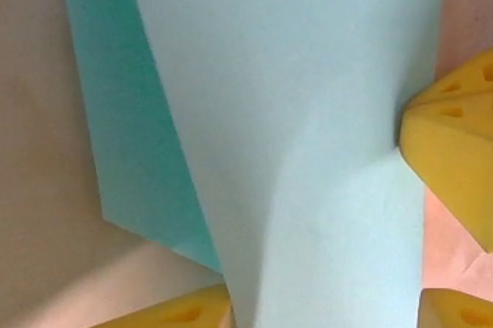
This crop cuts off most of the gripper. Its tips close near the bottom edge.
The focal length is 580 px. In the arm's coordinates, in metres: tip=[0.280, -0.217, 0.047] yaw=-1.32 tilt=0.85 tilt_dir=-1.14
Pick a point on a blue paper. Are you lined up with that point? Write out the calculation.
Blue paper: pixel (145, 180)
Spot straight below the gripper: (205, 239)
Gap right in the image: about -0.012 m
Gap up in the image: about 0.017 m
Image right, in the arm's axes = (cos(yaw), sin(yaw)) = (cos(-1.32), sin(-1.32)) = (0.248, -0.969)
Image up, in the arm's axes = (-sin(yaw), cos(yaw)) = (0.969, 0.248)
Move = gap right * image right + gap up * image up = -0.012 * (0.248, -0.969) + 0.017 * (0.969, 0.248) = (0.013, 0.016) m
New position = tip + move = (0.280, -0.217) + (0.013, 0.016) = (0.293, -0.201) m
Length of the move = sqrt(0.013^2 + 0.016^2) = 0.021 m
Lined up (within 0.02 m)? 0.021 >= 0.02, so no
